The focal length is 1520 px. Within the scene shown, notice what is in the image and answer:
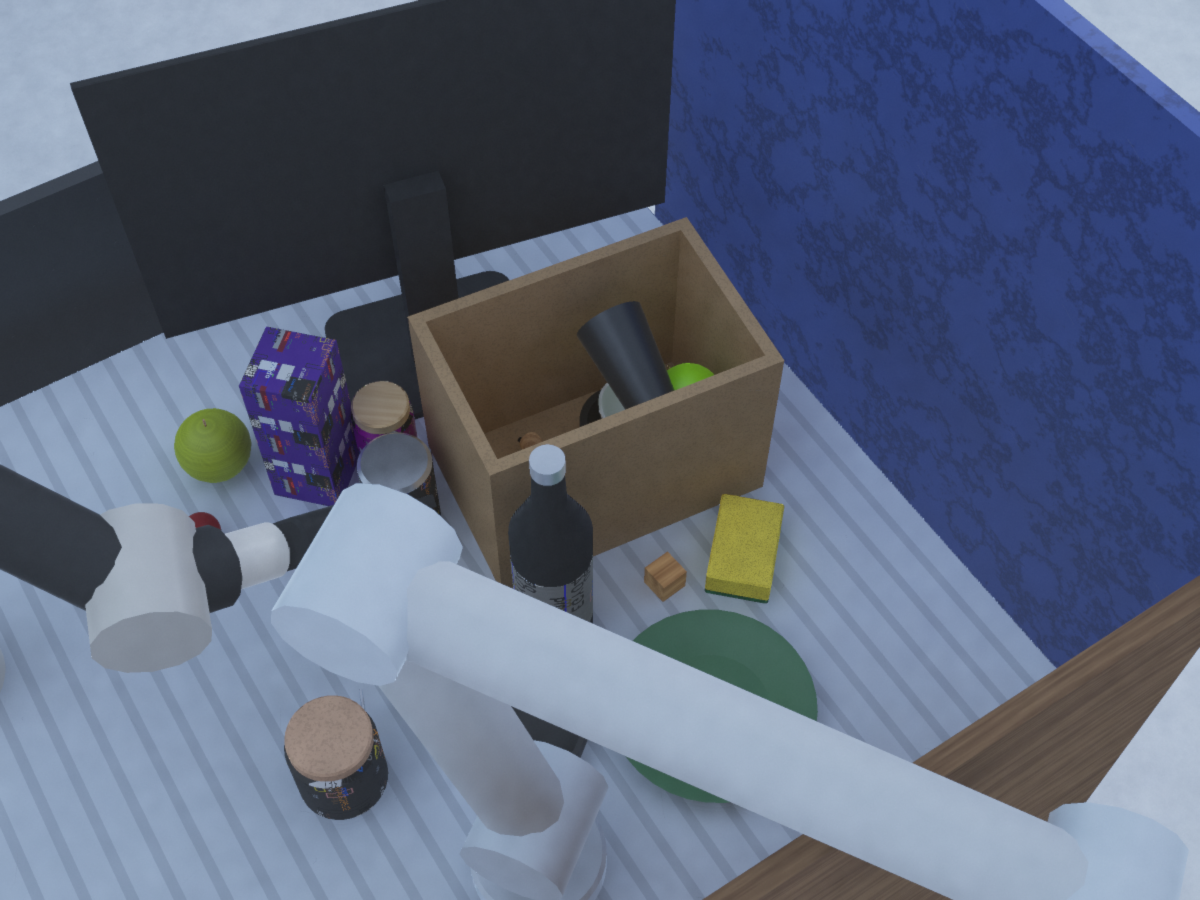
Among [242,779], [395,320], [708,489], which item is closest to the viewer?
[242,779]

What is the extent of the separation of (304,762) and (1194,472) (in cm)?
82.8

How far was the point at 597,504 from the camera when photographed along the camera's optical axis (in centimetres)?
147.8

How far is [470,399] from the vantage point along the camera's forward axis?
157.9 cm

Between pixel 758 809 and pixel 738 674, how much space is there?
1.566 ft

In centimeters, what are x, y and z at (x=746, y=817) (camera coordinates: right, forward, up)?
(13.5, 140.4, -34.0)

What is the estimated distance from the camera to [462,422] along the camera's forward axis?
1383mm

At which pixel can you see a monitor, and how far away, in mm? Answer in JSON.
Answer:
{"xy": [380, 157], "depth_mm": 1438}

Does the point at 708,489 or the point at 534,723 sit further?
the point at 708,489

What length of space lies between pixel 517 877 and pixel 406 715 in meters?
0.237

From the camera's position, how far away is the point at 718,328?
1518mm

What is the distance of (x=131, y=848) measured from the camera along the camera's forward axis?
1.386m

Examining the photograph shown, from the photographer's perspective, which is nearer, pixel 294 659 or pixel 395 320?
pixel 294 659

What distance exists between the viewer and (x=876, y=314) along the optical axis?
1.711 m

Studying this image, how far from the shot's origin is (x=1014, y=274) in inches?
57.19

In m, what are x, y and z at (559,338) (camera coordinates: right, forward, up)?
(-0.042, 1.566, 0.115)

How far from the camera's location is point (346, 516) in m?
1.014

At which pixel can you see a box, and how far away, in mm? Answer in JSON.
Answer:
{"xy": [301, 415], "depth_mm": 1454}

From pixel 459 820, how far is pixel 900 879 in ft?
1.316
